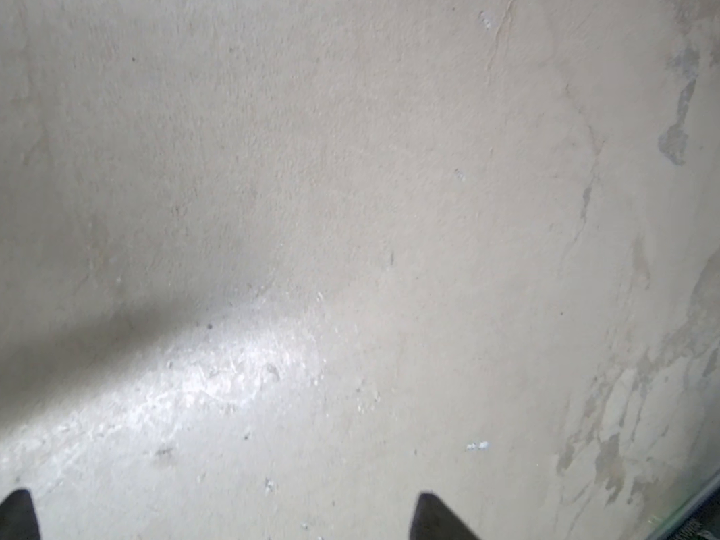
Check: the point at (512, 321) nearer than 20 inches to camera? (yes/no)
yes
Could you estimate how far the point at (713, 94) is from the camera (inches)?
about 11.9 inches
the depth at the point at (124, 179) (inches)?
about 4.1 inches
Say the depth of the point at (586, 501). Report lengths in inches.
about 11.5 inches
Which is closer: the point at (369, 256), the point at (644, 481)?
the point at (369, 256)
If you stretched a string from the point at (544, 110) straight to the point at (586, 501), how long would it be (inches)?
about 8.1 inches
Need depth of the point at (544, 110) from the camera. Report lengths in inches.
about 8.3 inches
